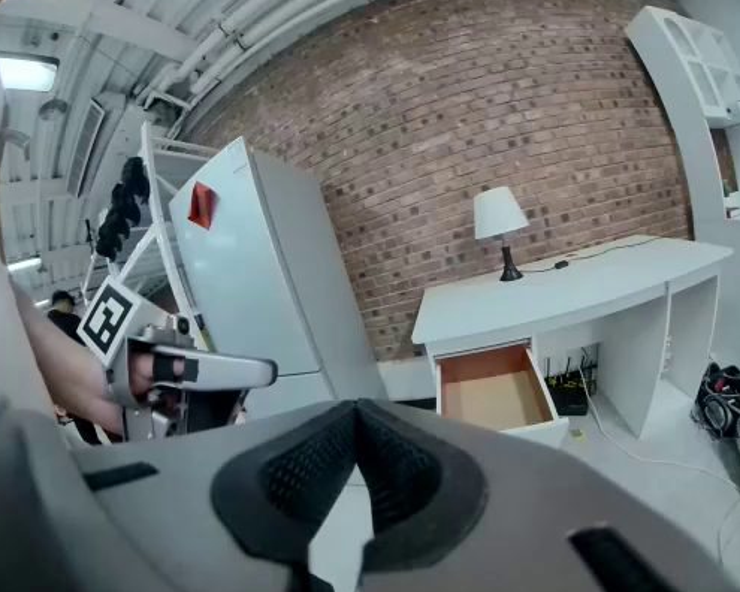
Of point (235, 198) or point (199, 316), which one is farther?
point (199, 316)

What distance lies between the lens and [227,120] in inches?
48.79

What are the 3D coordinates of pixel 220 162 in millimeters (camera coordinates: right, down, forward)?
(-523, -472, 637)

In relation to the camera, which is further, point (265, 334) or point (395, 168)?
point (395, 168)

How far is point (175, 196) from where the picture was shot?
28.95 inches

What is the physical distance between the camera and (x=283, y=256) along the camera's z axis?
721 mm

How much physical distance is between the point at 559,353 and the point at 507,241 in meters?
0.652

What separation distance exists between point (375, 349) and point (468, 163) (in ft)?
3.772

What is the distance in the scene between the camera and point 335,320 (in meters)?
0.979

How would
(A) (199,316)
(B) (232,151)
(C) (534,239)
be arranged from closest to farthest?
(B) (232,151)
(A) (199,316)
(C) (534,239)

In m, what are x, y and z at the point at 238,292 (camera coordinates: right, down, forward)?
(-0.483, -0.013, 0.762)

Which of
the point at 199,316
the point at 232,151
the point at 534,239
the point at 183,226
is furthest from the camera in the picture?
the point at 534,239

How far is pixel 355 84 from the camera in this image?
0.984 meters

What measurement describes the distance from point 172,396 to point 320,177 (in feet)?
4.245

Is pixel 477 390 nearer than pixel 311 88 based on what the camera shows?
Yes

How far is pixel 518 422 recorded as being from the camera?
1.732 ft

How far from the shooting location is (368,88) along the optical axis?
97.5 cm

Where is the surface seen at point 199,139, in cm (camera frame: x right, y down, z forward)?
(-138.5, -128.2, 135.4)

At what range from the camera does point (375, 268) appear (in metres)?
1.249

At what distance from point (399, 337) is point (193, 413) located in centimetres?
119.7

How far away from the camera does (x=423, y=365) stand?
4.241 ft

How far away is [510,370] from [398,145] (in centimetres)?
112.6

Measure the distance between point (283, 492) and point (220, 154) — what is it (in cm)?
94.3
